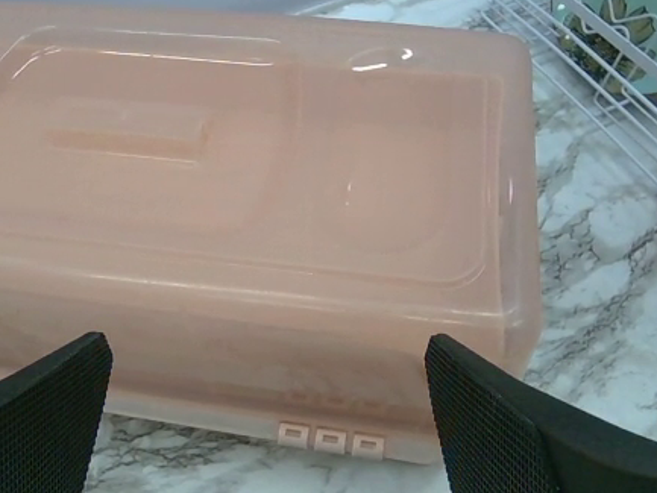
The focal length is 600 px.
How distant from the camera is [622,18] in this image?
22.01 inches

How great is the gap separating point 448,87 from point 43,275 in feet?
0.71

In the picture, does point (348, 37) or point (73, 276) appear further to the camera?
point (348, 37)

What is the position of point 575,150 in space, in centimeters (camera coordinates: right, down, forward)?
(22.7, -8.7, 56.3)

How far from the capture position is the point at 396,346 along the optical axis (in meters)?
0.24

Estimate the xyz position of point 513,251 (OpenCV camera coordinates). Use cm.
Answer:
(7.8, 0.2, 25.8)

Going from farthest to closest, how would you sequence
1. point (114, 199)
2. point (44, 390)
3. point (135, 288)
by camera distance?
point (114, 199), point (135, 288), point (44, 390)

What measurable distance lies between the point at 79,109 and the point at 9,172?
48 mm

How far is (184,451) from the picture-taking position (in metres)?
0.41

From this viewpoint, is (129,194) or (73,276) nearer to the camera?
(73,276)

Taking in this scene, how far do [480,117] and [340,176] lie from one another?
3.05 inches

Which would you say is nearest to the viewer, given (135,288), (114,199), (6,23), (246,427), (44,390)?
(44,390)

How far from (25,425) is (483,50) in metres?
0.29

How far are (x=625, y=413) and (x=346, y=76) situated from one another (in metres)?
0.31

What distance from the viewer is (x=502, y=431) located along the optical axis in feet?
0.32

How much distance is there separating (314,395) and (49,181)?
166mm

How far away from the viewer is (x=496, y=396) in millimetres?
102

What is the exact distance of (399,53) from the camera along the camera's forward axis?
1.052 feet

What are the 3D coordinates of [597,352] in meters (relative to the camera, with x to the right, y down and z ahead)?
(0.201, 0.080, 0.454)

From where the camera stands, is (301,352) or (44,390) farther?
(301,352)

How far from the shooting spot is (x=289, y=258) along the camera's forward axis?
255 millimetres

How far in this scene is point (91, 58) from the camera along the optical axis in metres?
0.33

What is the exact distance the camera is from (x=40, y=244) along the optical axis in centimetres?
26.3
